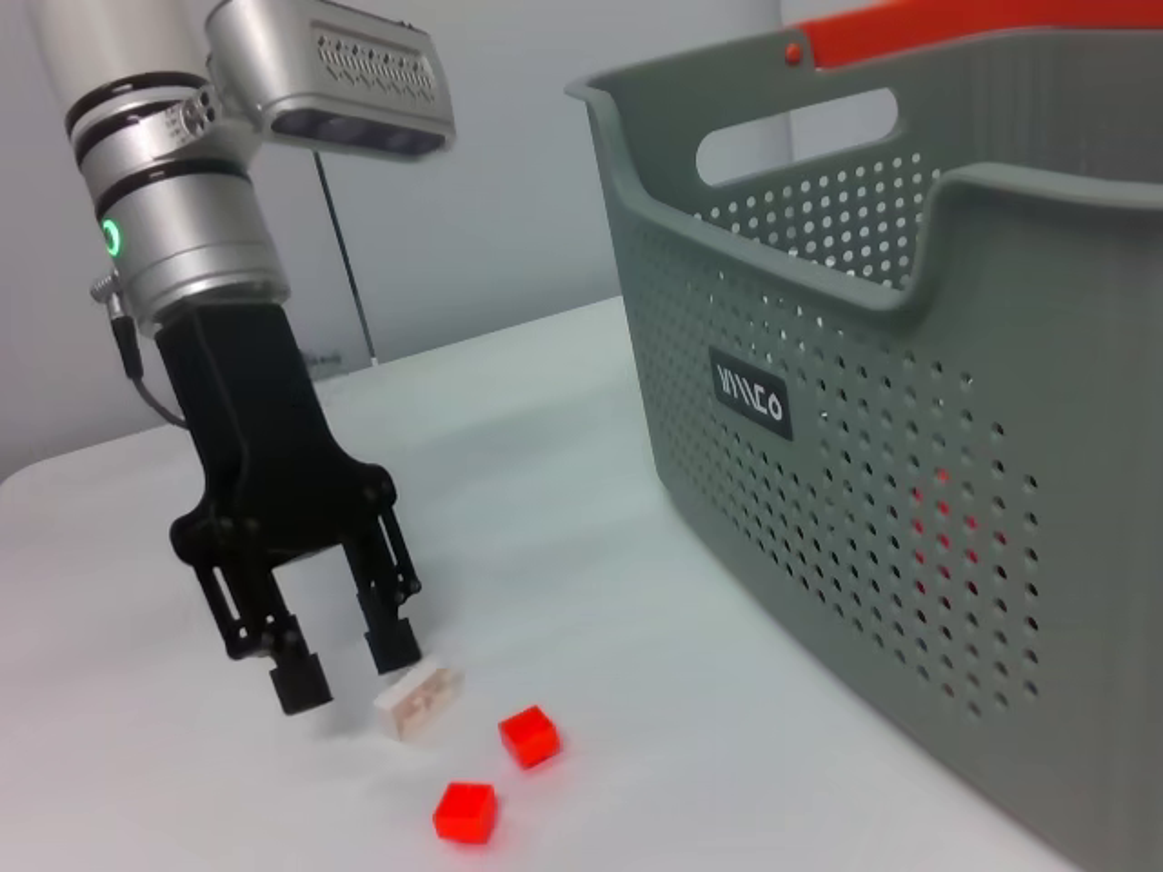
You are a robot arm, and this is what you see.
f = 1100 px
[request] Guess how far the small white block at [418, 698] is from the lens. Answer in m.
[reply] 0.430 m
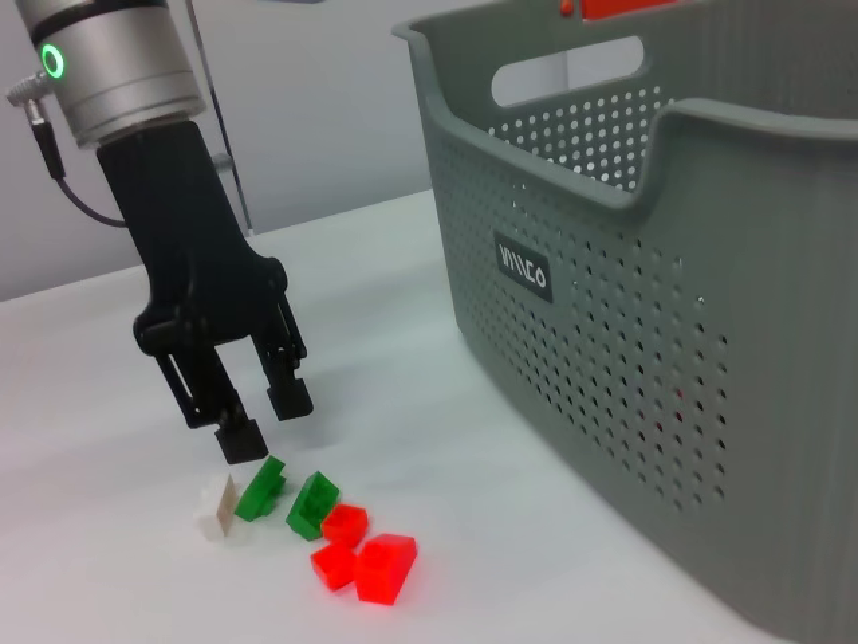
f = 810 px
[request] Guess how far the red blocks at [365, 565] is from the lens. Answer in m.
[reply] 0.352 m
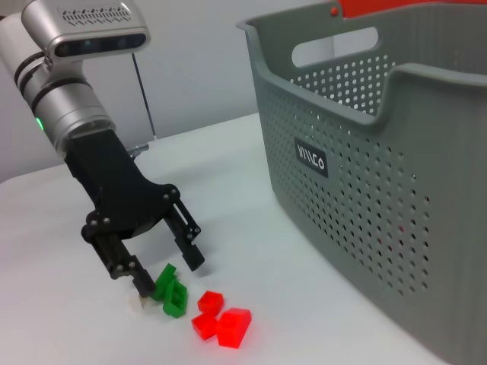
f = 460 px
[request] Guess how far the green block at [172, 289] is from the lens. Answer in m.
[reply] 0.390 m
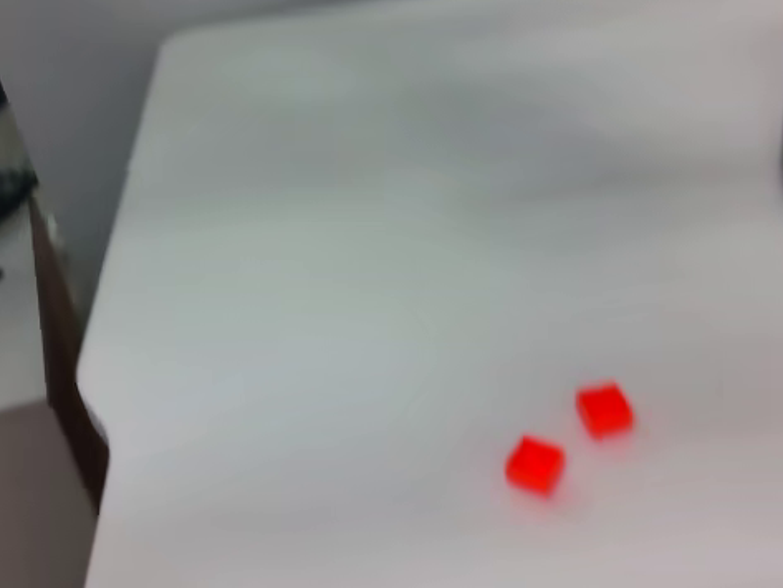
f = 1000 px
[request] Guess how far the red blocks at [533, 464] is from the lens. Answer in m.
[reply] 0.359 m
